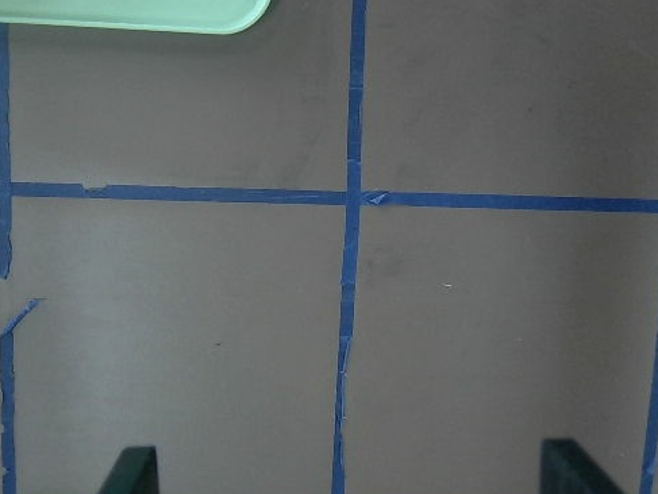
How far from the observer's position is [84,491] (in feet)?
1.507

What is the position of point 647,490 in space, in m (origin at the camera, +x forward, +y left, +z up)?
(0.500, -0.246, -0.188)

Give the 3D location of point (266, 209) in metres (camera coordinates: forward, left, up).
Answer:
(0.440, 0.044, 0.026)

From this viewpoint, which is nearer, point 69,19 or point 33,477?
point 69,19

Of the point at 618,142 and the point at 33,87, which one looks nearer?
the point at 33,87

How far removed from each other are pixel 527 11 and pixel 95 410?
16.40 inches

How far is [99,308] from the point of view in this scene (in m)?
0.440

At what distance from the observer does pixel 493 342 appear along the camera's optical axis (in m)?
0.470

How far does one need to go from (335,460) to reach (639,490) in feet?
0.779

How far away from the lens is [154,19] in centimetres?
41.2

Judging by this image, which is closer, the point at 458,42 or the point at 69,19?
the point at 69,19

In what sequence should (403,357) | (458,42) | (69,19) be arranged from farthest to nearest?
(403,357) > (458,42) > (69,19)

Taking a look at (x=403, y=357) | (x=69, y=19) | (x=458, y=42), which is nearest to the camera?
(x=69, y=19)

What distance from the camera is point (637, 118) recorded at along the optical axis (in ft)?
1.487

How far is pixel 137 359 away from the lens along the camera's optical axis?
44.8cm

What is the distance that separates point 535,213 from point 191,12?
10.97 inches

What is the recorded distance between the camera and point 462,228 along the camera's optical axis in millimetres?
455

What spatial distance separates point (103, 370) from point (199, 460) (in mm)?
98

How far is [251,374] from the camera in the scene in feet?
1.500

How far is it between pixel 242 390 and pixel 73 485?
0.472 ft

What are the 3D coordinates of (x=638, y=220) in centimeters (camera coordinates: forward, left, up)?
(46.5, -22.4, 1.9)

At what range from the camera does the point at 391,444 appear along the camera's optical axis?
0.475 meters

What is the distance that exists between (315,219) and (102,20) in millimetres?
196
